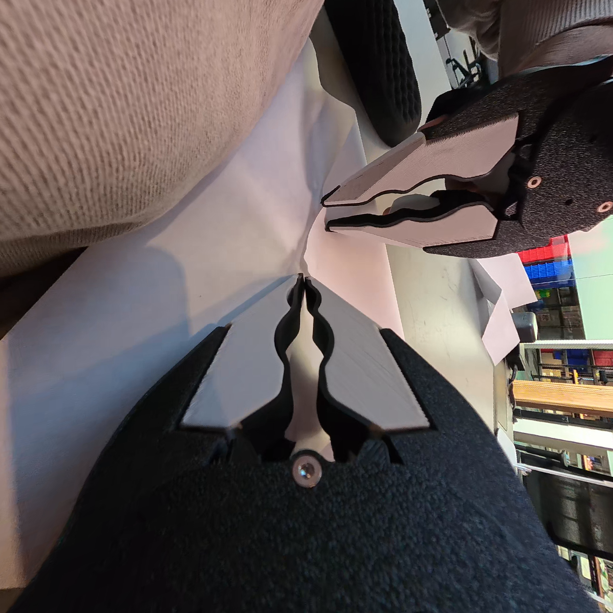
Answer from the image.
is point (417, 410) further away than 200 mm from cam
No
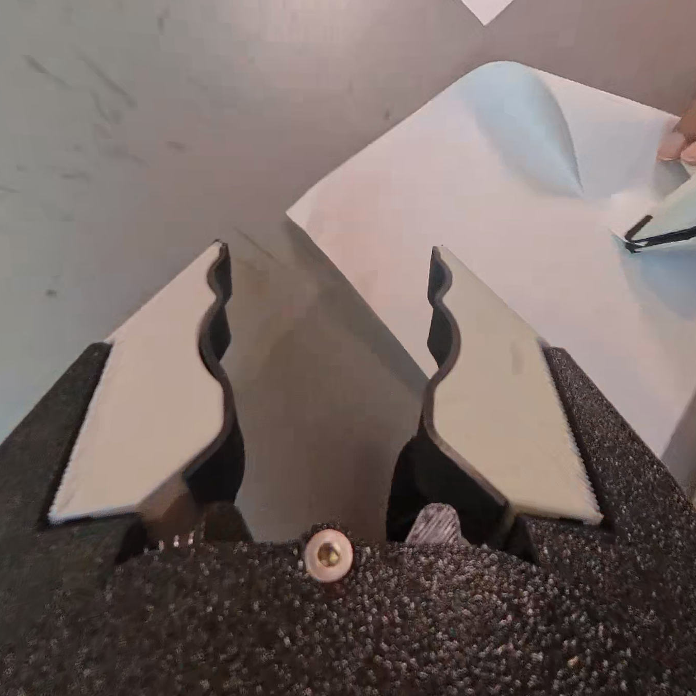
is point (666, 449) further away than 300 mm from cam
No
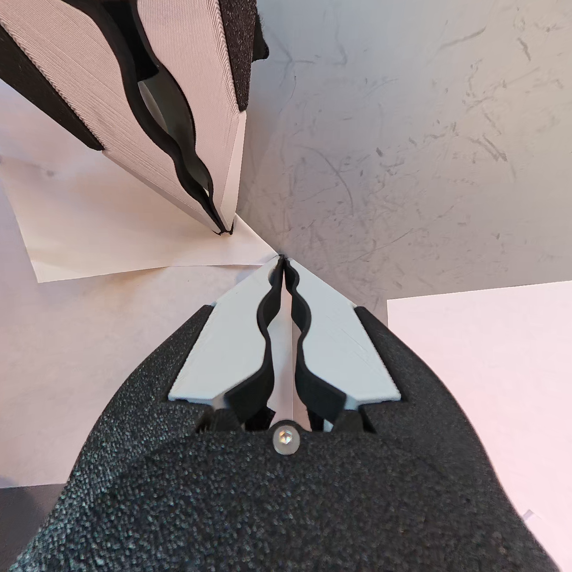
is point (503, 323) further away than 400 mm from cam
No
